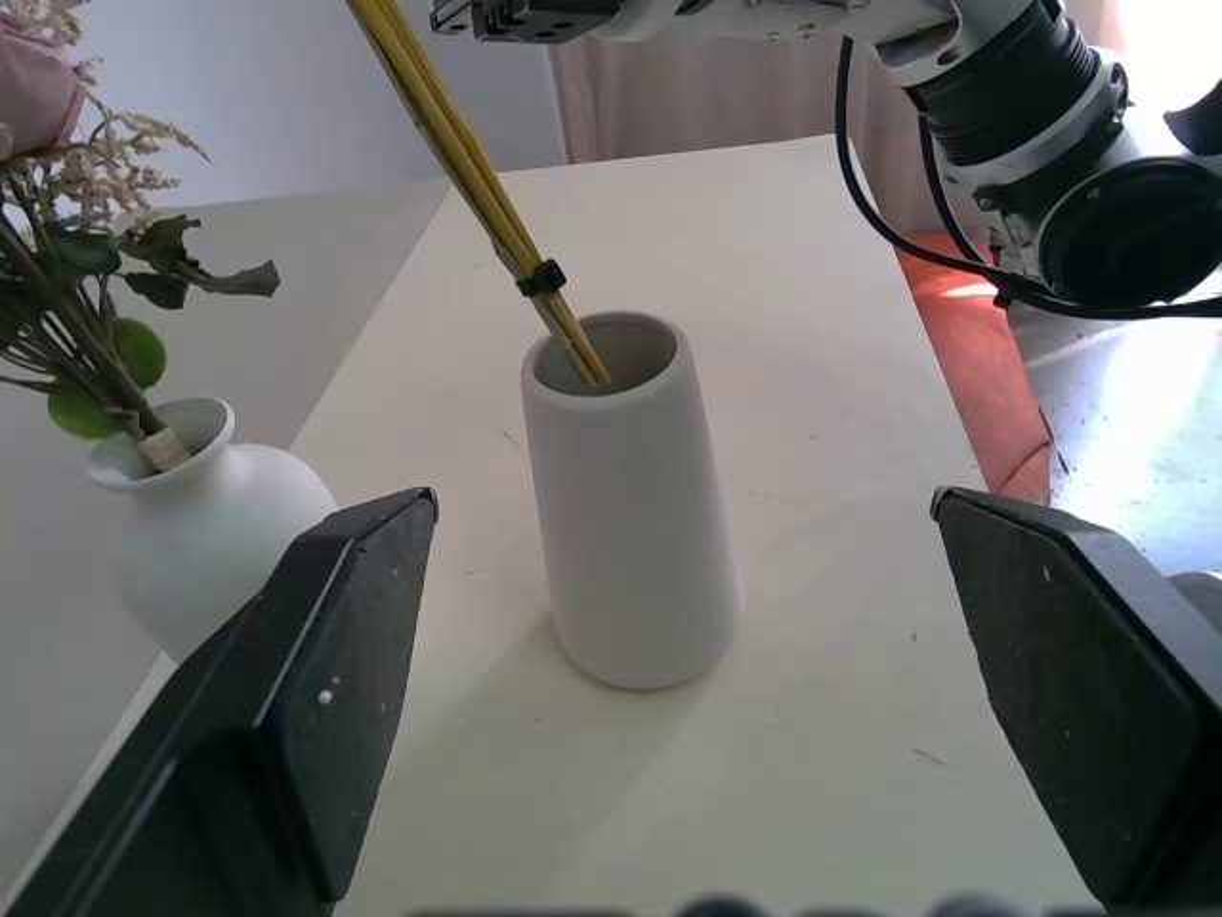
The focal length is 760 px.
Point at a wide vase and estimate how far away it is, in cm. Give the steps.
Position in the image: (631, 516)
Opposite edges: (539, 514), (717, 488)
Size in pixels = sqrt((717 - 539)**2 + (514 - 488)**2) = 180 px
True size ~ 6.7 cm
Depth = focal length * true size / size in pixels = 760 * 6.7 / 180 = 28.3 cm
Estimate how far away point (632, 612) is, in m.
0.28
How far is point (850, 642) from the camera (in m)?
0.30
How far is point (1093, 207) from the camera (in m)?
0.27
